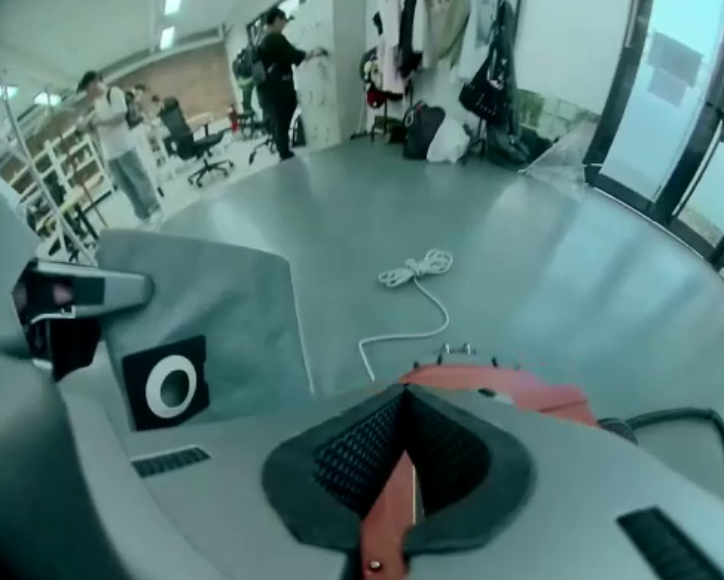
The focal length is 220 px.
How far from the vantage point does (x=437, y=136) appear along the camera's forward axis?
1406mm

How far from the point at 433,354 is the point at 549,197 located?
1.448 meters

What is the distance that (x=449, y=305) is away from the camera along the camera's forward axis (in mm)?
709

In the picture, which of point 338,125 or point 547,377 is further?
point 338,125

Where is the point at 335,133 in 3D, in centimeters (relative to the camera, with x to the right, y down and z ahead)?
(-37.5, -183.7, 235.0)

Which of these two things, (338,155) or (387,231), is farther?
(338,155)

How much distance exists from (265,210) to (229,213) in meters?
0.247

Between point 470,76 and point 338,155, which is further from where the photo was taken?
point 338,155

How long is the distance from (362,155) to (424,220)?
1.060 metres

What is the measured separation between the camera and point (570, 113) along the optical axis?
105.6 centimetres

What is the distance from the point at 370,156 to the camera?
1.650m

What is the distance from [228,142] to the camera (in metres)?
3.663

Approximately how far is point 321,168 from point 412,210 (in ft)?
2.861

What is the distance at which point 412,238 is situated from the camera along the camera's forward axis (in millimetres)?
945

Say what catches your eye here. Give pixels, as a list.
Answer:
- white ring (165, 388)
- flat grey dust bag (213, 299)
- coat rack (443, 24)

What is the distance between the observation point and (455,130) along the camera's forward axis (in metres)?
1.373

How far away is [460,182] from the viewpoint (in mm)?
1284

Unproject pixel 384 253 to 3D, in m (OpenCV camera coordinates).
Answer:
(0.088, -0.146, 0.898)
